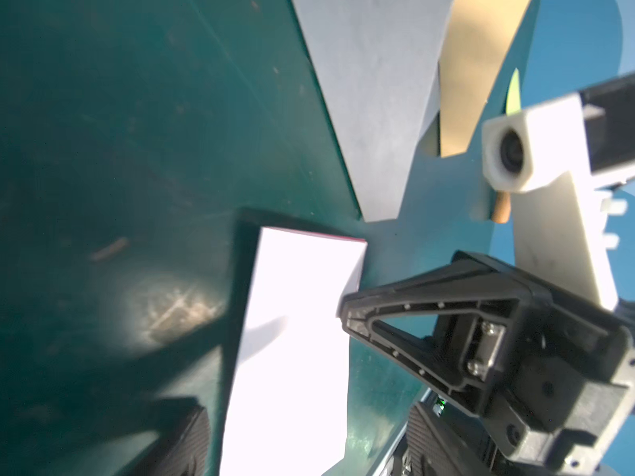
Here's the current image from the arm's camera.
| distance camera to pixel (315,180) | 5 in |
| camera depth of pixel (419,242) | 9 in |
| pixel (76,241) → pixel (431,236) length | 9 in |
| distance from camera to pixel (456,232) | 12 in |
